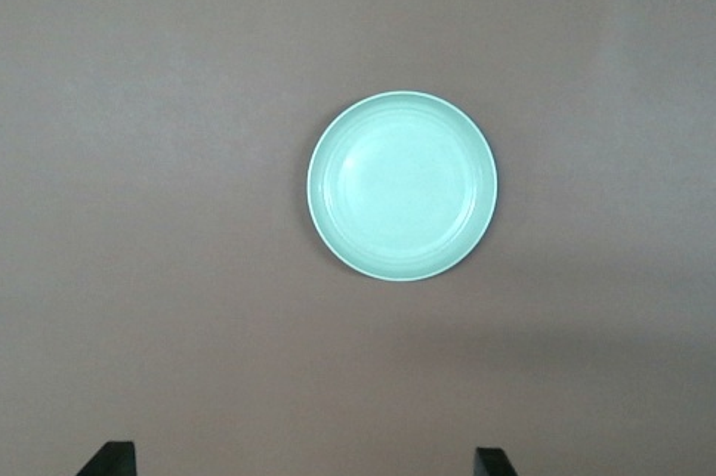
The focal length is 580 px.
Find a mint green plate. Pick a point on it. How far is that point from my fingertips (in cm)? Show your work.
Where the fingertips would meet: pixel (305, 475), depth ~ 16.4 cm
Mint green plate: pixel (401, 172), depth ~ 62.4 cm
Ahead = object depth - fingertip depth = 62.4 - 16.4 = 46.0 cm
Right of the fingertips ~ 7.5 cm
Down from the fingertips ~ -15.7 cm
Straight-line distance = sqrt(ahead**2 + right**2 + down**2) = sqrt(46.0**2 + 7.5**2 + (-15.7)**2) = 49.2 cm
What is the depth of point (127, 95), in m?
0.625
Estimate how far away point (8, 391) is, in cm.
67.1
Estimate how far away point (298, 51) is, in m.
0.616
